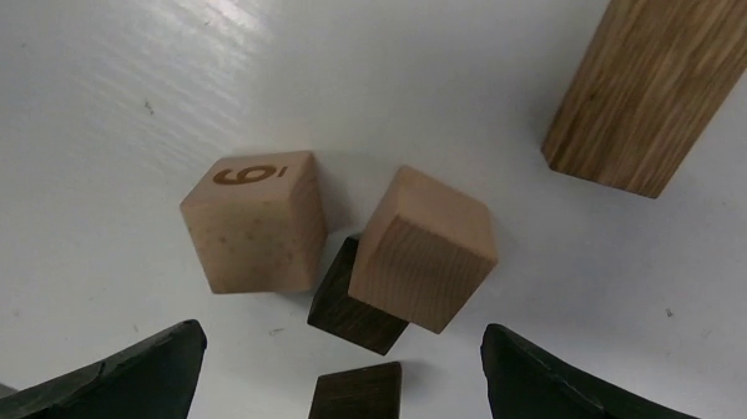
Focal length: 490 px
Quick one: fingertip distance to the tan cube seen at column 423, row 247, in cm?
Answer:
4.1 cm.
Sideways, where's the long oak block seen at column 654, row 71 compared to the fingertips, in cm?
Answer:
7.1 cm to the right.
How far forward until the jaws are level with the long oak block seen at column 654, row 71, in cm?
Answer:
2.3 cm.
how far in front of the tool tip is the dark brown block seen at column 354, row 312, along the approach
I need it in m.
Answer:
0.011 m.
